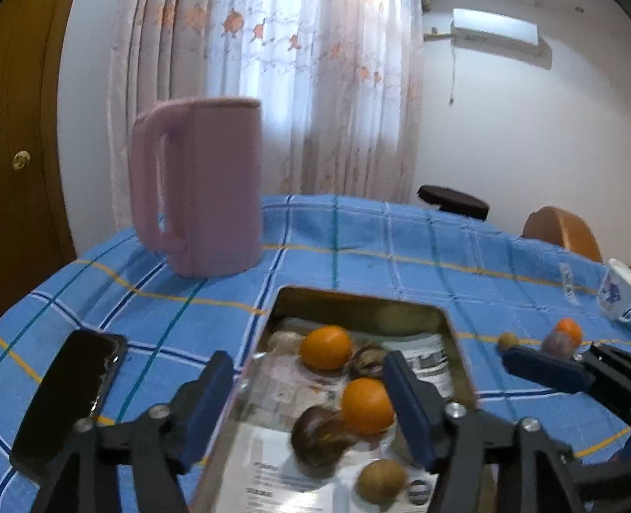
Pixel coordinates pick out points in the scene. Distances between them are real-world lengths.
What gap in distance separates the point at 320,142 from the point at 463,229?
1.10 meters

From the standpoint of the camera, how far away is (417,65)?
190.3cm

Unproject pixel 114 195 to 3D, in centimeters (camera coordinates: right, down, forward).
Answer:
(-57.8, -19.5, 64.1)

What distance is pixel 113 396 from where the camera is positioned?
0.497 ft

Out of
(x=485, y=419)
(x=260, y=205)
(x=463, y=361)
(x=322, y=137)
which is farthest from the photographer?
(x=322, y=137)

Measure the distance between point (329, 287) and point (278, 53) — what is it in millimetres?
1146

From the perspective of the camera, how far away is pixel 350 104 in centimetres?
138.2

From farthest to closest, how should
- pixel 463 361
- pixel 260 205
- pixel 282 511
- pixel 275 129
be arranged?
pixel 275 129, pixel 260 205, pixel 463 361, pixel 282 511

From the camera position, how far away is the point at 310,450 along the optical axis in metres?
0.12

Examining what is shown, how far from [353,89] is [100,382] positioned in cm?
163.9

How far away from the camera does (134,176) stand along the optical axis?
8.51 inches

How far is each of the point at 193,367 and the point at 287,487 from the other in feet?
0.39

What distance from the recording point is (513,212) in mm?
2048

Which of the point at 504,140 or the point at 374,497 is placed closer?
the point at 374,497

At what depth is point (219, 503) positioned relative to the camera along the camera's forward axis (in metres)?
0.10

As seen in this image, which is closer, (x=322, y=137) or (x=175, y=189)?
(x=175, y=189)

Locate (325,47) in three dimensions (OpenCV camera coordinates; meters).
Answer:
(0.059, -1.067, 1.117)

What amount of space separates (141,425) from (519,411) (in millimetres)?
266

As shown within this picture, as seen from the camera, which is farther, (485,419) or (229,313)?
(229,313)

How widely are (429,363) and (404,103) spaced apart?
7.470 feet

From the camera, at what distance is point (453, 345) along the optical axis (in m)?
0.19

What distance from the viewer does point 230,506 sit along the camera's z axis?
0.10 meters

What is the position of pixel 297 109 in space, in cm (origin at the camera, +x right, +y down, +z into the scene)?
(-7.8, -69.2, 118.0)
